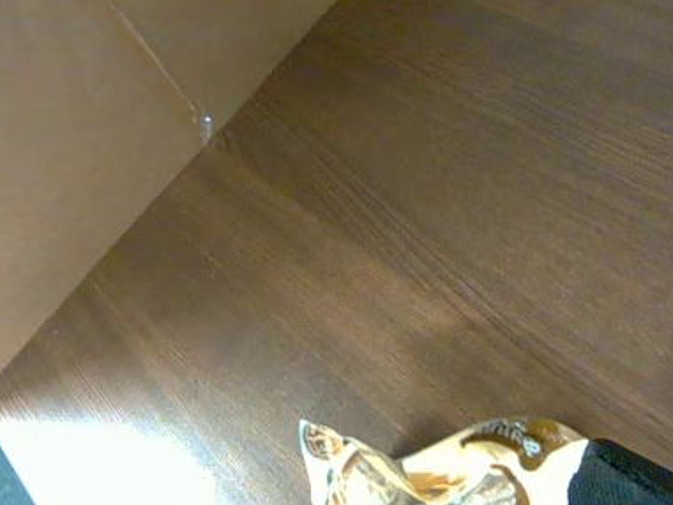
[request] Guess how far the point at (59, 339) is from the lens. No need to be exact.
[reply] 23 in
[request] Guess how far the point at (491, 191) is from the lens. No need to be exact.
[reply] 20 in
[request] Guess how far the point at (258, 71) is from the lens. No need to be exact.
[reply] 25 in
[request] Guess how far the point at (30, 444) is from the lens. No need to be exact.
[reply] 21 in
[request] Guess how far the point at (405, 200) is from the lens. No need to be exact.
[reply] 21 in
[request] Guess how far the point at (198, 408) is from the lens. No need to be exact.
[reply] 20 in
